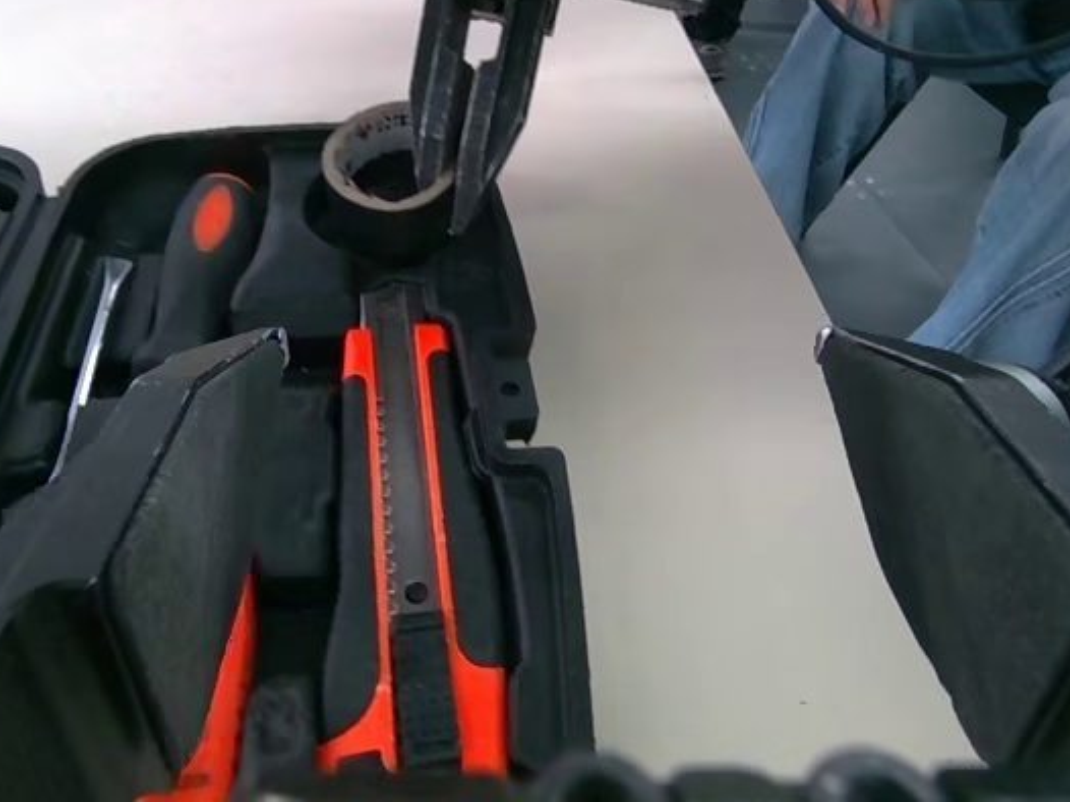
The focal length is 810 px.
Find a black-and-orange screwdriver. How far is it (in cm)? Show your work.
Pixel: (216, 222)
Edges: (164, 267), (232, 290)
Apparent span = √((232 - 164)² + (290 - 267)²) = 72 px
Physical span ≈ 2.2 cm
Depth = focal length · physical span / apparent span = 810 · 2.2 / 72 = 24.8 cm
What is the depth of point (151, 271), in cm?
25.1
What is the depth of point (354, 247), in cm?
25.1
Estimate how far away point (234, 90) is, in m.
0.354
